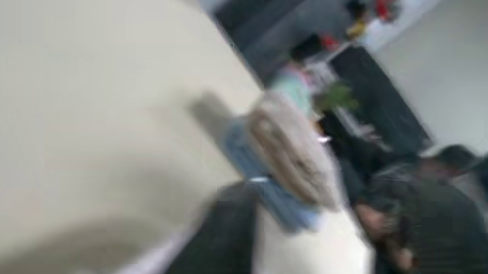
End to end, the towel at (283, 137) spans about 165 millimetres.
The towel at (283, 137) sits 456 millimetres from the camera.
